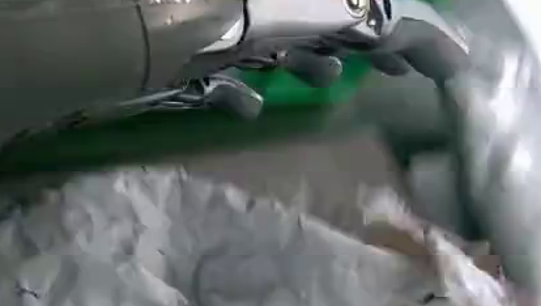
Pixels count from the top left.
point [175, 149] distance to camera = 9 inches
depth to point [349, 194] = 11 inches
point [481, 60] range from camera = 14 inches
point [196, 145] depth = 9 inches
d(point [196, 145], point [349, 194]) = 3 inches
